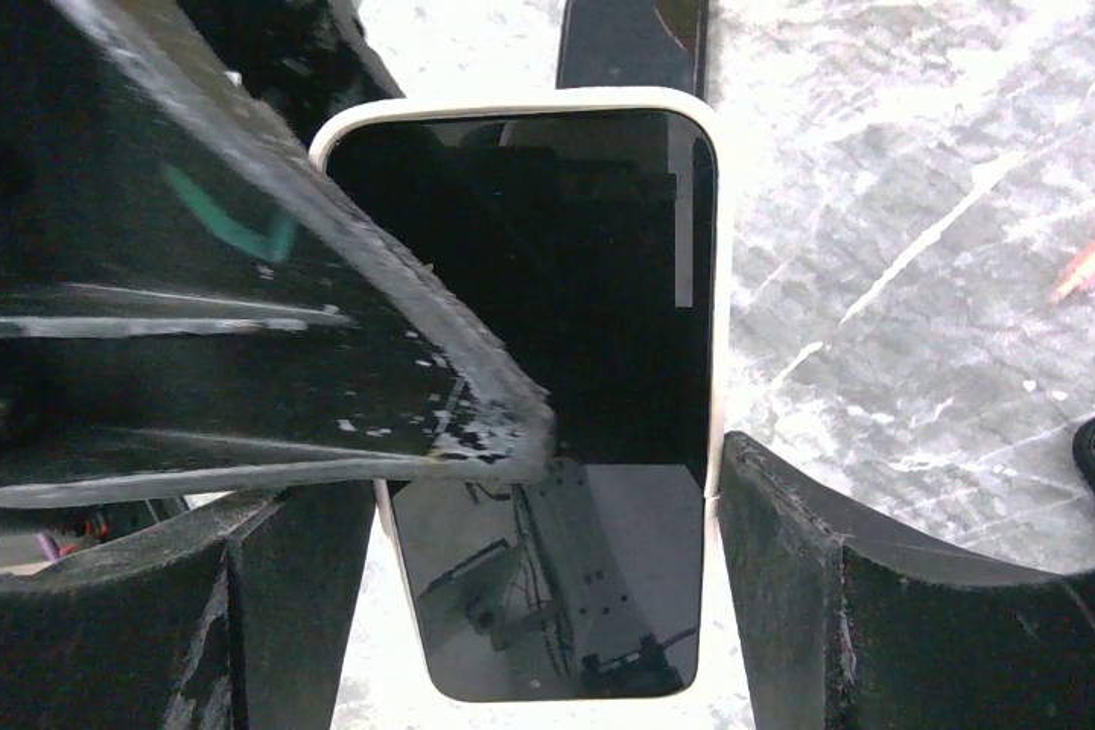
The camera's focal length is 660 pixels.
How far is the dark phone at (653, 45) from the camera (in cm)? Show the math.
True span ≈ 7.7 cm
Edges: (561, 39), (705, 49)
Span in pixels = √((705 − 561)² + (49 − 39)²) = 144 px
Distance = focal length × true span ÷ span in pixels = 660 × 7.7 ÷ 144 = 35.3 cm
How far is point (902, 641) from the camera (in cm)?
6.3
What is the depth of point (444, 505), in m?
0.139
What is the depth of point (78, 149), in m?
0.080
